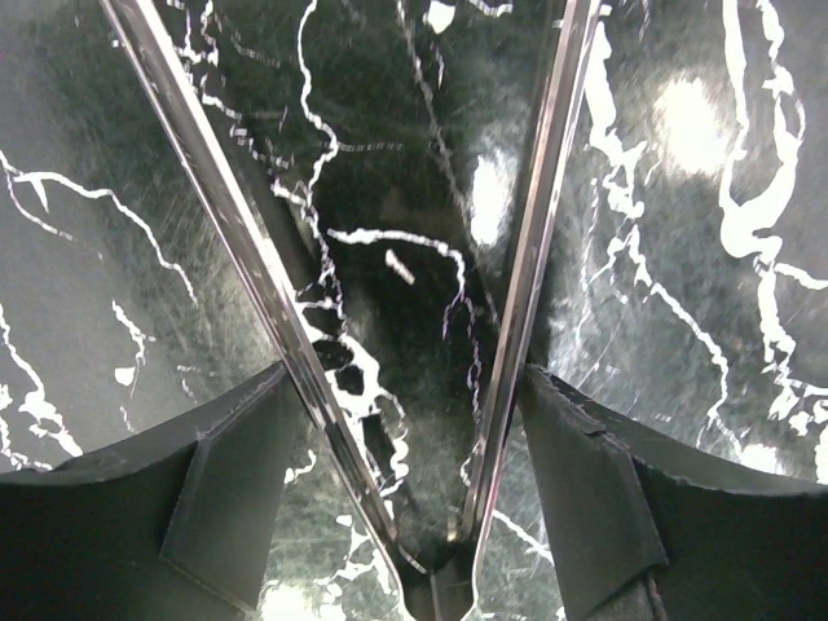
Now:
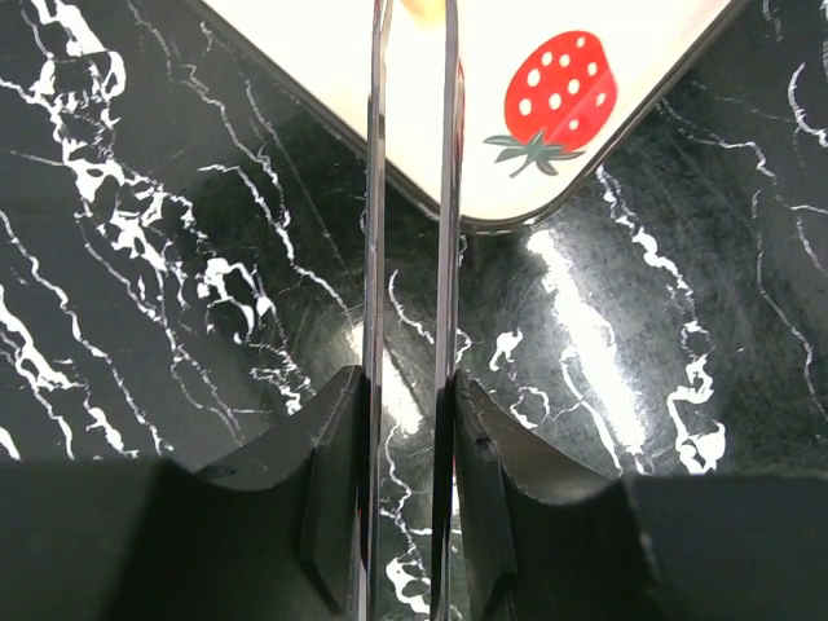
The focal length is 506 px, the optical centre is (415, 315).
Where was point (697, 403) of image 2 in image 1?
out of view
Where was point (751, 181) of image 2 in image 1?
out of view
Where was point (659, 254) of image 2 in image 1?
out of view
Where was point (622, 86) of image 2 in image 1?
out of view
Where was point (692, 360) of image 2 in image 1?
out of view
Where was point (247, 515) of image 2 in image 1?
on the gripper
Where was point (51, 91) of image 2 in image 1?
out of view
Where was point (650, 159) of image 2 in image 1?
out of view
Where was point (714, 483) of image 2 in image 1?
on the gripper
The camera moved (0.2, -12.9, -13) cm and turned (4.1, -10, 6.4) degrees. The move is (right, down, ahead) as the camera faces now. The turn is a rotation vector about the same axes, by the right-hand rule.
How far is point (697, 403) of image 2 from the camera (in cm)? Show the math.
Match in image 1: out of view, so can't triangulate
Depth by eye ~ 23.8 cm
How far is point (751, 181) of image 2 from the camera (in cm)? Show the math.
Match in image 1: out of view, so can't triangulate
Depth by eye ~ 21.5 cm
